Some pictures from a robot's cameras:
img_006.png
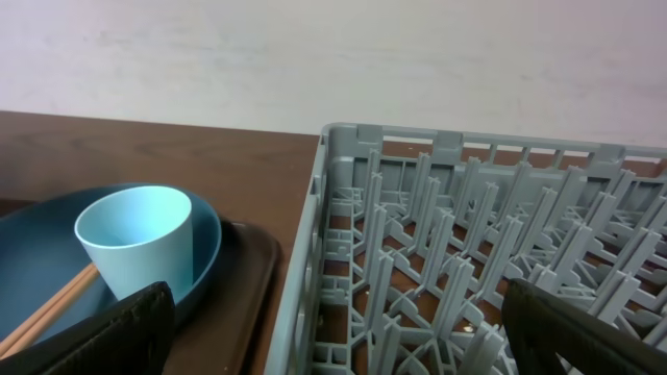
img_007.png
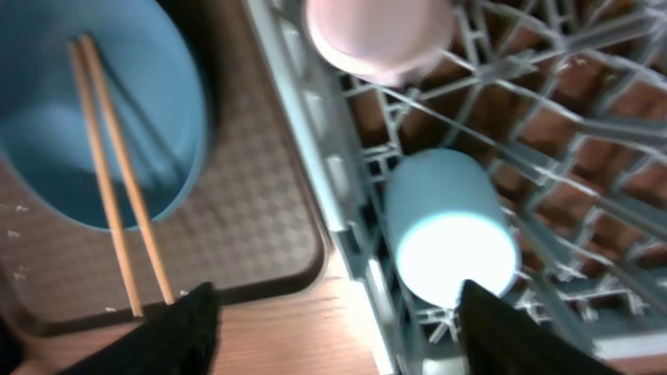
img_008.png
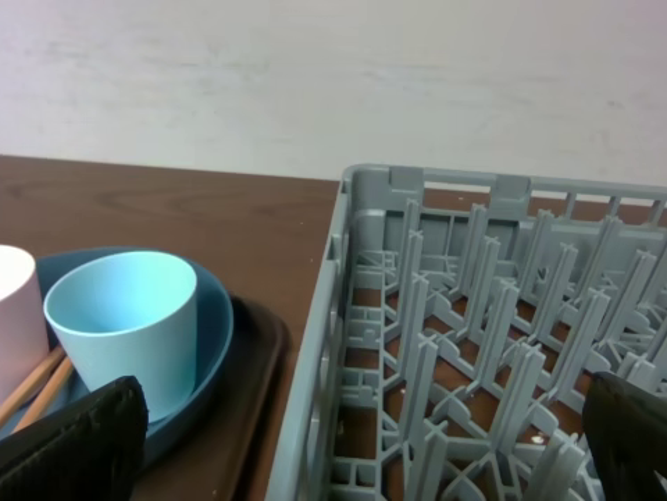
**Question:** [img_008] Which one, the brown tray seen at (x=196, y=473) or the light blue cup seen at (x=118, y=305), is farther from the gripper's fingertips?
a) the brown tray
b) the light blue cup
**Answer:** b

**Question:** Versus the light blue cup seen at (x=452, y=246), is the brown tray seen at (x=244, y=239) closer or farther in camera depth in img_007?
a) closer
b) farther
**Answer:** b

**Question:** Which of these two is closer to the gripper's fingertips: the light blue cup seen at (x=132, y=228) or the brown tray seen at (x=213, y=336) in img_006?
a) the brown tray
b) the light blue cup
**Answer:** a

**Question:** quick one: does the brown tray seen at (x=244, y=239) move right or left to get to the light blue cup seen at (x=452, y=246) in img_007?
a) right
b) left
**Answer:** a

